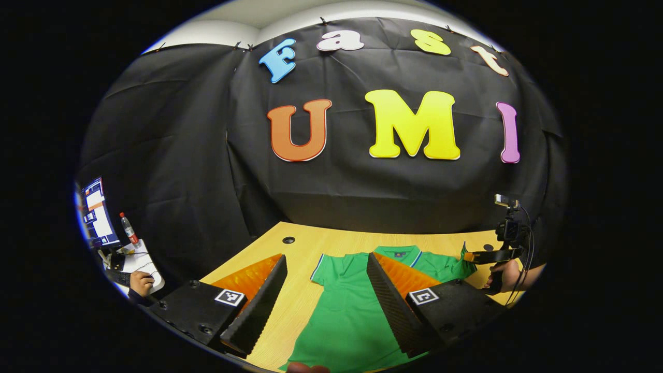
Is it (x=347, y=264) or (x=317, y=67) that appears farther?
(x=317, y=67)

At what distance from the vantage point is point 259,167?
0.713 metres

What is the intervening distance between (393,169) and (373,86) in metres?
0.361

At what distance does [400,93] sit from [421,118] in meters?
0.130

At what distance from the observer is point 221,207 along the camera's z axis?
70.9cm

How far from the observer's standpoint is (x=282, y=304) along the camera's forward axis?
303mm

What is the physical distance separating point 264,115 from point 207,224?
0.666m

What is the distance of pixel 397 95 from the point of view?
1.501 feet

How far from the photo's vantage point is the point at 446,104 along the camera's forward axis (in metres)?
0.398

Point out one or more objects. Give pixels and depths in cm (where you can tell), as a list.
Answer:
- raised sleeve (467, 270)
- monitor (99, 212)
- bottle (128, 229)
- green polo shirt (352, 316)
- wooden table (300, 248): 54.7 cm

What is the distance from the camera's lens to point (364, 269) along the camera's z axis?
1.360 feet

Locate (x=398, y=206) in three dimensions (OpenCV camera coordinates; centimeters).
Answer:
(24.7, 6.6, 56.1)

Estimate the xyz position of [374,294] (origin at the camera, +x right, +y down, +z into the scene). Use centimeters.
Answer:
(10.6, 28.1, 31.3)

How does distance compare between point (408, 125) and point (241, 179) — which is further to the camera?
point (241, 179)

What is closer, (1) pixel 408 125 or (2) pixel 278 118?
(1) pixel 408 125

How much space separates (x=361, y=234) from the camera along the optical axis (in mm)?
615

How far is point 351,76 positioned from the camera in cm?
50.0

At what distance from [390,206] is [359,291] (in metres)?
0.354
